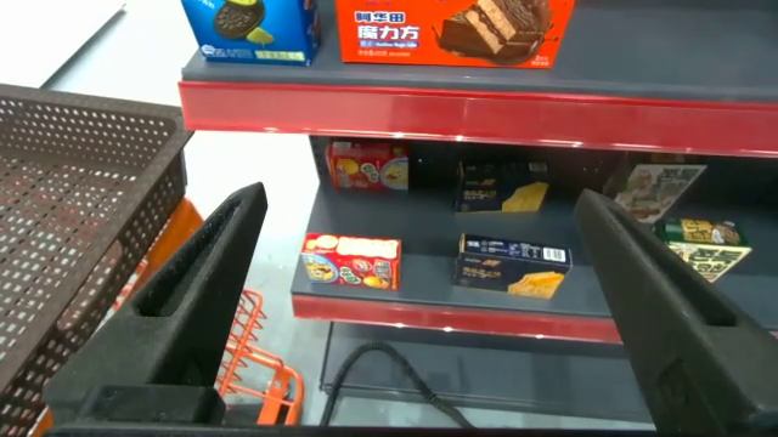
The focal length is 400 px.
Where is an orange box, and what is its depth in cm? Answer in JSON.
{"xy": [439, 32], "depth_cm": 30.7}
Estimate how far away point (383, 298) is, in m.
0.742
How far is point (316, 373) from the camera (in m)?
1.191
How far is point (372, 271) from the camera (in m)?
0.692
